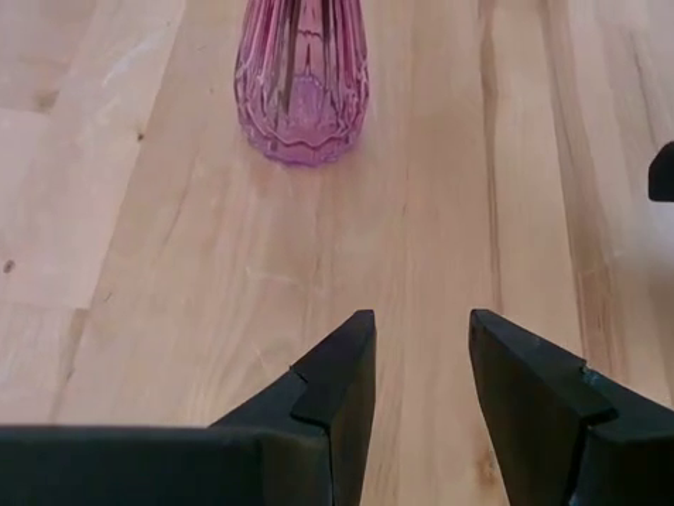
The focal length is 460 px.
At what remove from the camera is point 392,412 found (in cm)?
20.7

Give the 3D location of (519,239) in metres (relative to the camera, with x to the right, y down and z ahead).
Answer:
(0.102, -0.008, 0.249)

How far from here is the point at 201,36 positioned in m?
0.284

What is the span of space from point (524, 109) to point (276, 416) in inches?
11.21

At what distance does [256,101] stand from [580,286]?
0.195 m

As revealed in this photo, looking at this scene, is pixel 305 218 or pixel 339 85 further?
pixel 305 218

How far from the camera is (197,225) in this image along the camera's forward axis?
235 mm

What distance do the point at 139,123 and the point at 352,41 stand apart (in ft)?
0.415

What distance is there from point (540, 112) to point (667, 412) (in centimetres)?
27.2

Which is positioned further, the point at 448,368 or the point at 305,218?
the point at 305,218

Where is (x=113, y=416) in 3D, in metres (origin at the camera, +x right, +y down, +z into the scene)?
(-0.092, 0.068, 0.198)

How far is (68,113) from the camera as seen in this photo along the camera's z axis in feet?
0.832

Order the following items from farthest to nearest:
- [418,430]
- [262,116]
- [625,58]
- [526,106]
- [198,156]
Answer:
[625,58]
[526,106]
[198,156]
[262,116]
[418,430]

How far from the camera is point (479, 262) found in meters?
0.241

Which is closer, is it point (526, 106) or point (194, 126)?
point (194, 126)

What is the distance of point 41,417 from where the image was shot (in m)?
0.196

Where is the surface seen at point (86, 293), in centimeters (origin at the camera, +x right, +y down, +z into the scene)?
(-11.3, 1.8, 21.7)

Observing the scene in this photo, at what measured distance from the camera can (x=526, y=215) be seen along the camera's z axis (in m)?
0.255

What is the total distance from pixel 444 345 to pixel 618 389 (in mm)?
160

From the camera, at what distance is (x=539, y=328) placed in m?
0.229

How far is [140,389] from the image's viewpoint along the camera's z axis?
0.665 ft

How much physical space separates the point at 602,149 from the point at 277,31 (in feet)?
0.710

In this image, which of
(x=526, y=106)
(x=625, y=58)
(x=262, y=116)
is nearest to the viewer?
(x=262, y=116)
